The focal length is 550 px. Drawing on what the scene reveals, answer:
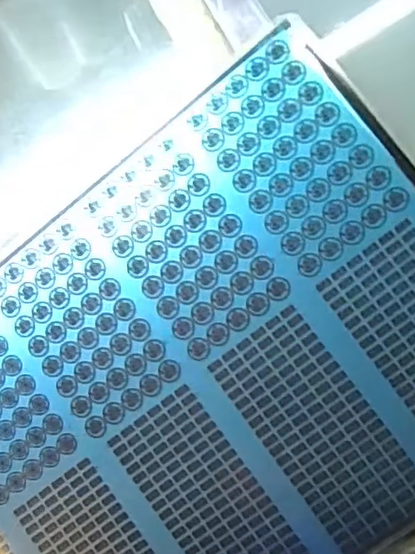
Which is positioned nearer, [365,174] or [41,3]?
[365,174]

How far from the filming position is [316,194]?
1.434 ft

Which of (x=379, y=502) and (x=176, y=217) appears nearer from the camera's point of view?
(x=379, y=502)

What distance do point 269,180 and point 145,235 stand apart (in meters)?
0.100

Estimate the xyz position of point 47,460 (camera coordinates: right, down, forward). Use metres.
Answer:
(-0.129, 0.147, 0.414)

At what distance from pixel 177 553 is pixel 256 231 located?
252 millimetres

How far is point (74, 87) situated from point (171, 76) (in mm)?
80

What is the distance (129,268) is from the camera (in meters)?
0.437

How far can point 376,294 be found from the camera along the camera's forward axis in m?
0.417

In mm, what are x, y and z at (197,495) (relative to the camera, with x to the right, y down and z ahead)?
(-6, 167, 397)

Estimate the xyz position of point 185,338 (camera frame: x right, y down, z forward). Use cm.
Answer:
(-1.7, 4.8, 42.2)

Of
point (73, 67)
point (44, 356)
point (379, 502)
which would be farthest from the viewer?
point (73, 67)

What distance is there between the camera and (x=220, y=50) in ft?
1.547

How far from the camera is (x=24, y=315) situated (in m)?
0.437

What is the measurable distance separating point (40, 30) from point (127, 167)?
0.465 feet

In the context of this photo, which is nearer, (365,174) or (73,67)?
(365,174)

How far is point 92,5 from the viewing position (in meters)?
0.495

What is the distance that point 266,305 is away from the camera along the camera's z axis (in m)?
0.422

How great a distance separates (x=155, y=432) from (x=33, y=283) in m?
0.156

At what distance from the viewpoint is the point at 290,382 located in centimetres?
40.8

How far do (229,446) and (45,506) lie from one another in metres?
0.157

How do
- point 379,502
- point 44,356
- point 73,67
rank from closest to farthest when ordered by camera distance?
point 379,502, point 44,356, point 73,67

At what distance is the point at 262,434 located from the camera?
40.2cm
